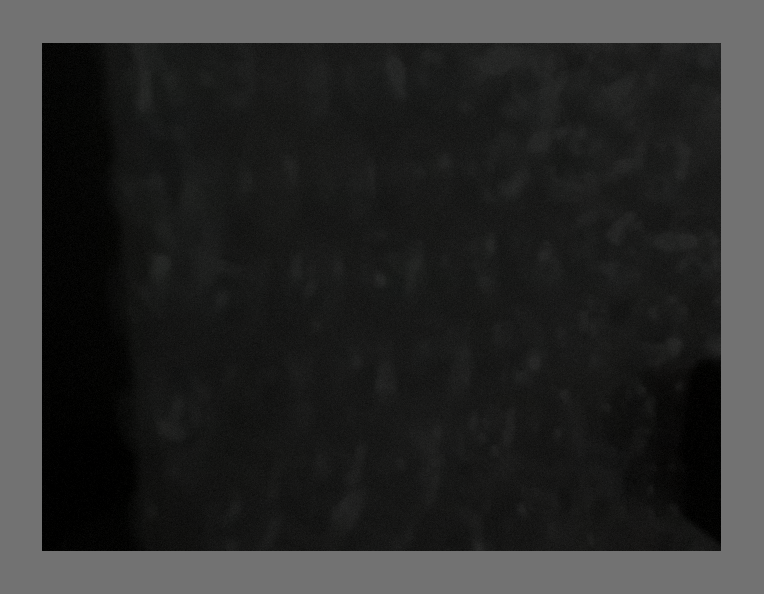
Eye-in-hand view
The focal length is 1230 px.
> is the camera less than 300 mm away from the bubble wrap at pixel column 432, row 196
yes
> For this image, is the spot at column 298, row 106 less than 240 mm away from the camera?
yes
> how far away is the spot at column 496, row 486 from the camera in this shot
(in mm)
155 mm
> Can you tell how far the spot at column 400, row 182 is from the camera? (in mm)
149 mm
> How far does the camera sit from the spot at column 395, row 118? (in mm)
148 mm
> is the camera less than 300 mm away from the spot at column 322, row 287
yes
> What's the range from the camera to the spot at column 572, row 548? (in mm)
159 mm
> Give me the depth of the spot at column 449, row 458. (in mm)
153 mm
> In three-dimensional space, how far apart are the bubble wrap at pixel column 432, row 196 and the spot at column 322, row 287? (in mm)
18 mm
